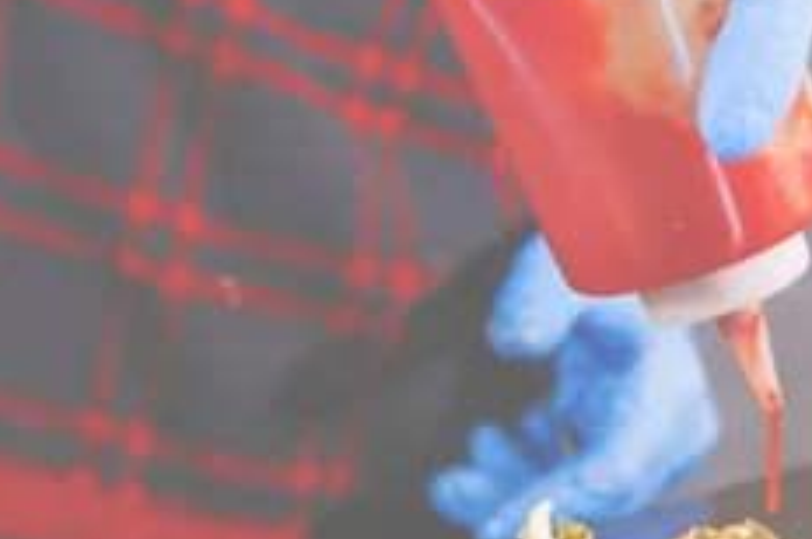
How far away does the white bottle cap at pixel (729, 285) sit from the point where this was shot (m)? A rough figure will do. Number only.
0.94

